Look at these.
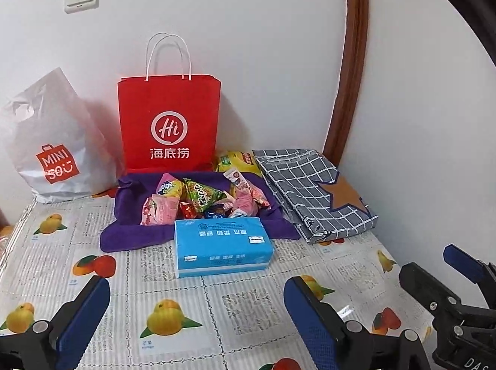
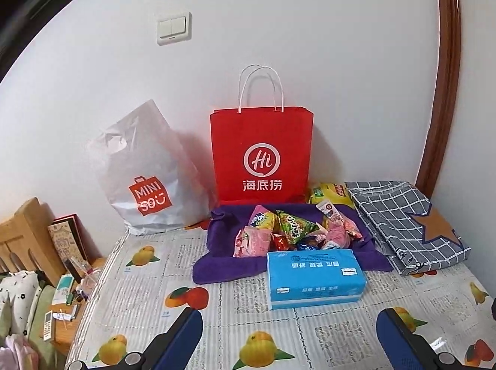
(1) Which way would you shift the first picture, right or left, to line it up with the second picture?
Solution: Right
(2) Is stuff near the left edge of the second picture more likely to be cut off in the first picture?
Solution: Yes
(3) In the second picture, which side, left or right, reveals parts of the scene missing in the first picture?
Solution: Left
